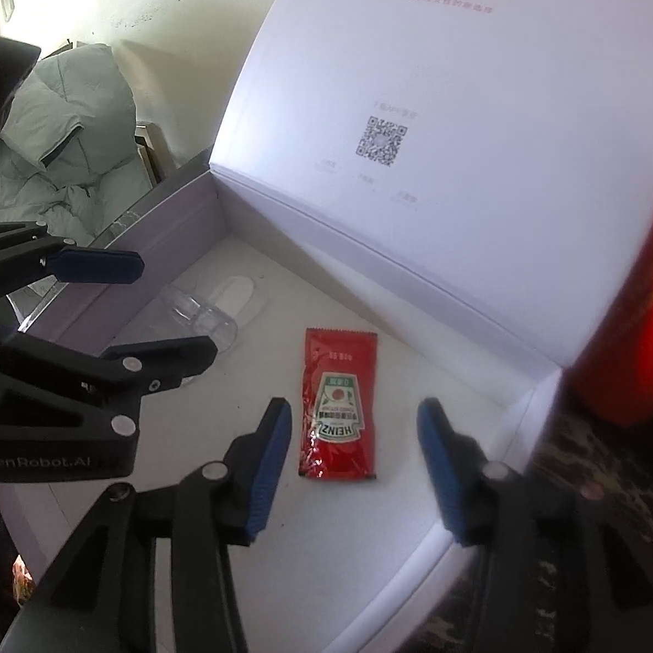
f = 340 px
The red Heinz ketchup packet located at column 339, row 360 has a width of 3.3 cm.
The camera is separated from the red Heinz ketchup packet located at column 339, row 360 by 16.9 cm.
